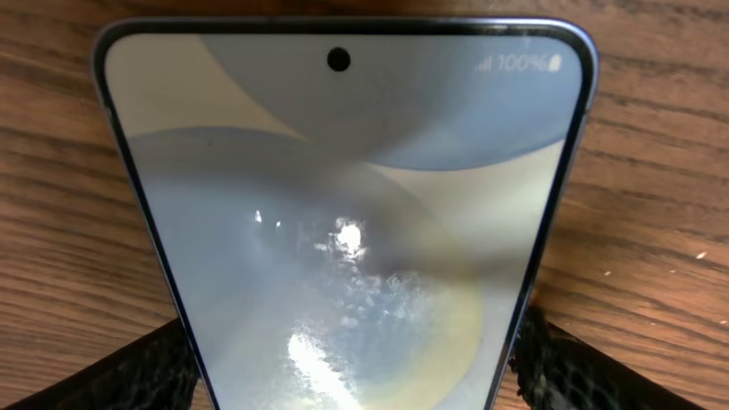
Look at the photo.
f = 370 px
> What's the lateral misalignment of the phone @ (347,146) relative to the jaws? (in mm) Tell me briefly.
It comes to 2 millimetres to the left.
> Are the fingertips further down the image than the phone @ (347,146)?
Yes.
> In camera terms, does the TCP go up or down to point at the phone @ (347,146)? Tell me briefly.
Up, in the camera frame.
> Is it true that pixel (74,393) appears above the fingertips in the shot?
No.
